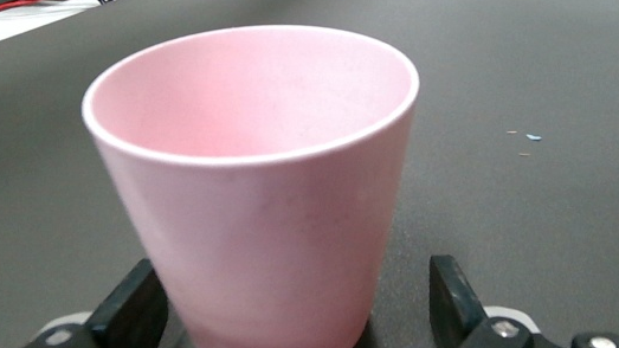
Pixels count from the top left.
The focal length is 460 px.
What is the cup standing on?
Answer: A flat grey surface
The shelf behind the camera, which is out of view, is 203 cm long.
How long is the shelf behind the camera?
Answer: The shelf is 203 cm long.
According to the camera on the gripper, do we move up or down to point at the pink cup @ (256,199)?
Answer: Up.
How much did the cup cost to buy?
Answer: The photo can't show what the cup cost.
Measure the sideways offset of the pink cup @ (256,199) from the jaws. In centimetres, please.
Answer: Left 0.2 centimeters.
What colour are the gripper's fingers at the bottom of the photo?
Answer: Mostly black
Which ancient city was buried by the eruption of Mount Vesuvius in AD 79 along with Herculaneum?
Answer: Pompeii was buried along with Herculaneum.
